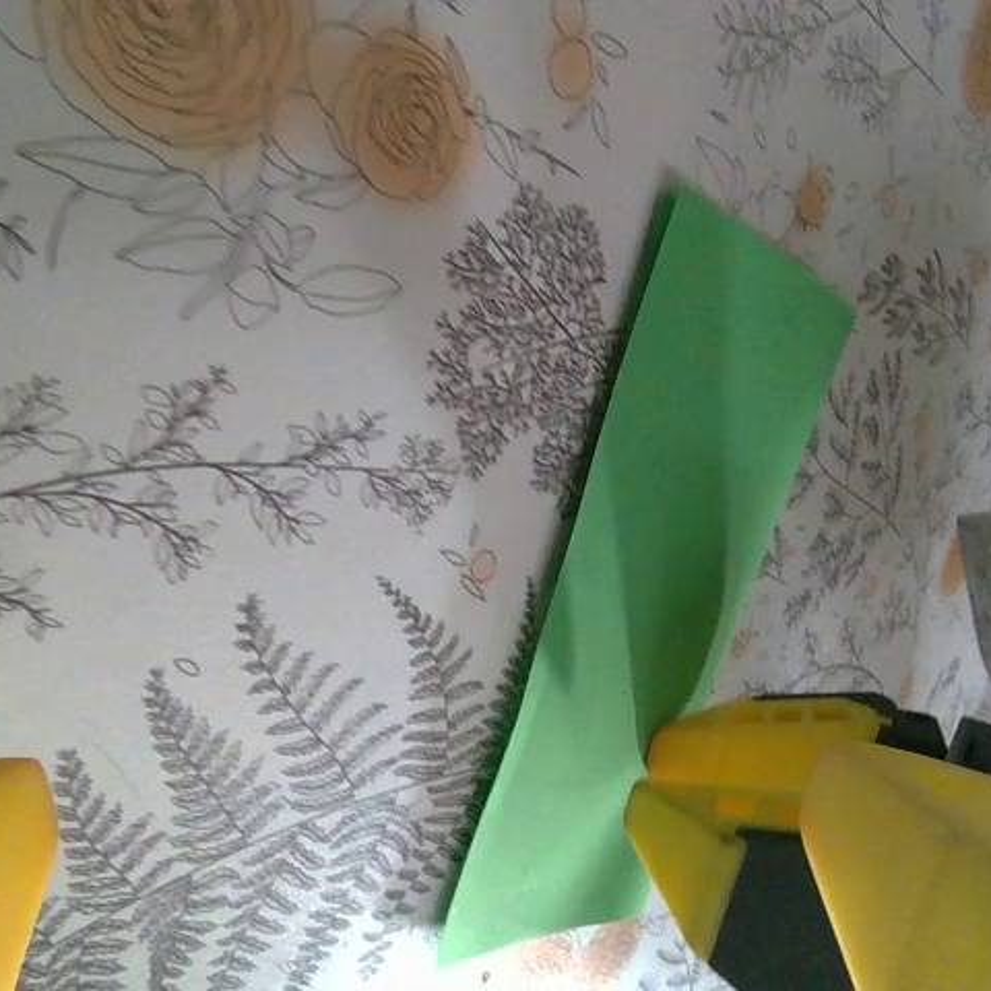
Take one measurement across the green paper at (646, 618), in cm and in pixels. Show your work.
Physical span ≈ 20.3 cm
Edge pixels: (544, 935), (769, 242)
Span in pixels = √((769 - 544)² + (935 - 242)²) = 729 px
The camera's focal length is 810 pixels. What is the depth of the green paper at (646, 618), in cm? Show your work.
Distance from the camera = focal length × physical span / span in pixels = 810 × 20.3 / 729 = 22.6 cm
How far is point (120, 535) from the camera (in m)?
0.124
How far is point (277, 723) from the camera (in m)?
0.152
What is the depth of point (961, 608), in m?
0.400
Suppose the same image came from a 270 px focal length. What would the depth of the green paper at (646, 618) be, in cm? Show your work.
Distance from the camera = focal length × physical span / span in pixels = 270 × 20.3 / 729 = 7.5 cm
